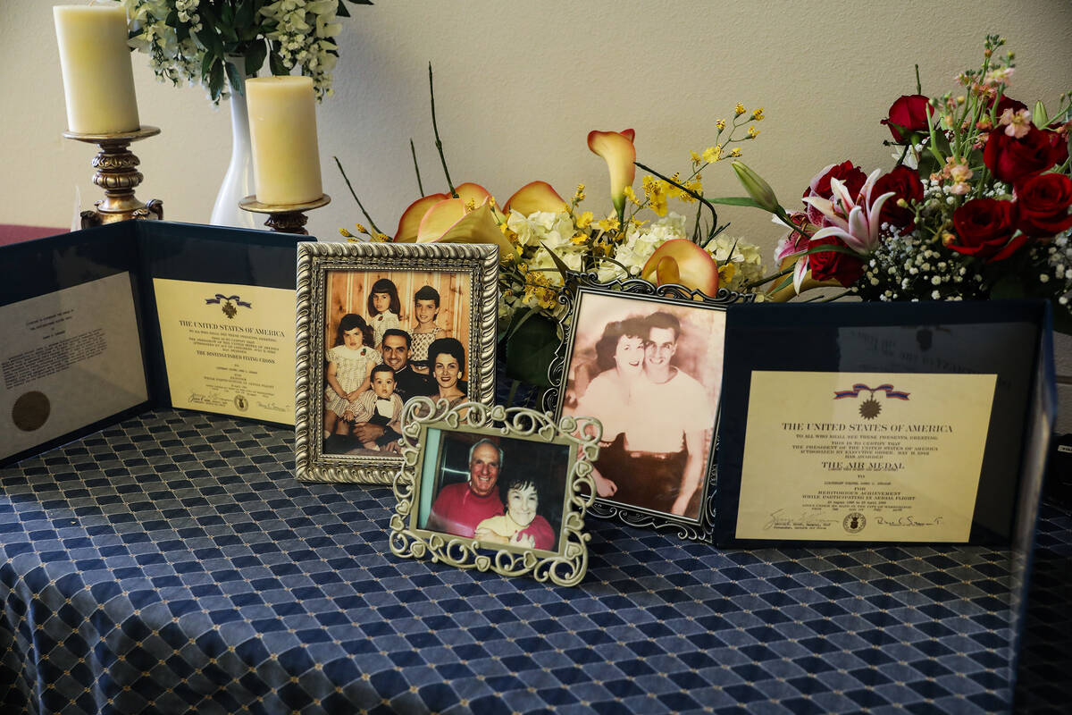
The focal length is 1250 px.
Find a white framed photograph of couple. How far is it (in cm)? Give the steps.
Location: (648, 402)
Endpoints: (632, 286), (669, 526)
Size in the image = sqrt((669 - 632)**2 + (526 - 286)**2) = 243 px
Actual size ~ 25.3 cm
Distance = focal length * actual size / size in the image = 1250 * 25.3 / 243 = 130.1 cm
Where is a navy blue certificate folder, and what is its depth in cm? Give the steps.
Location: (900, 353)
Endpoints: (725, 385), (1054, 401)
Size in the image = sqrt((1054 - 725)**2 + (401 - 385)**2) = 329 px
Actual size ~ 31.7 cm
Distance = focal length * actual size / size in the image = 1250 * 31.7 / 329 = 120.4 cm
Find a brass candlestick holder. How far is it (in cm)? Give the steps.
Location: (118, 178)
Endpoints: (113, 133), (122, 220)
Size in the image = sqrt((122 - 113)**2 + (220 - 133)**2) = 87 px
Actual size ~ 11.4 cm
Distance = focal length * actual size / size in the image = 1250 * 11.4 / 87 = 163.8 cm
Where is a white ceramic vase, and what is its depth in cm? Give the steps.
Location: (237, 164)
Endpoints: (232, 224), (241, 57)
Size in the image = sqrt((241 - 232)**2 + (224 - 57)**2) = 167 px
Actual size ~ 22.2 cm
Distance = focal length * actual size / size in the image = 1250 * 22.2 / 167 = 166.2 cm
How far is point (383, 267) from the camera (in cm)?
135.8
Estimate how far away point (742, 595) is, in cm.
119.8
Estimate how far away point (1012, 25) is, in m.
1.422
